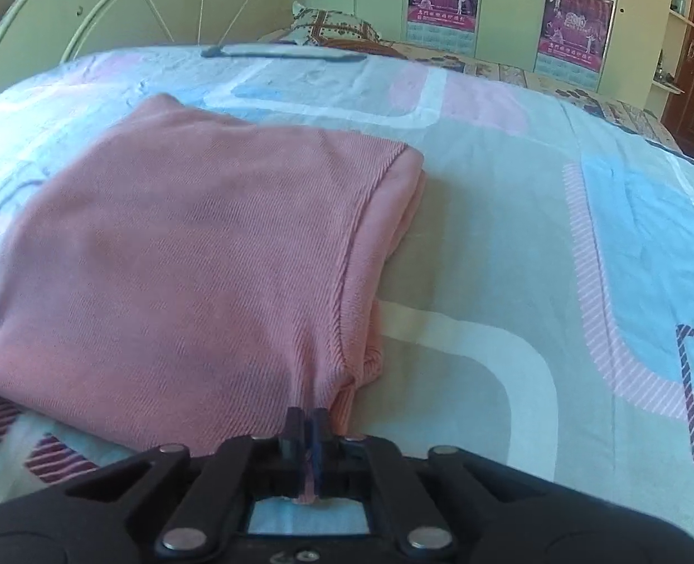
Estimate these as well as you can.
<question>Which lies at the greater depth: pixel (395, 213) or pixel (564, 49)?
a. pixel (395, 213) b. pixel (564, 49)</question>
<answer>b. pixel (564, 49)</answer>
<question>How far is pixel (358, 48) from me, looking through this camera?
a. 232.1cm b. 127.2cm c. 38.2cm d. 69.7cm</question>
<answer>b. 127.2cm</answer>
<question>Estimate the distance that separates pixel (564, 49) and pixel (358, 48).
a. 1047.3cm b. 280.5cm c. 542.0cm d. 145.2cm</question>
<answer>d. 145.2cm</answer>
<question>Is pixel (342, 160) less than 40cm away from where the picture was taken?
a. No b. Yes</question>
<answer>b. Yes</answer>
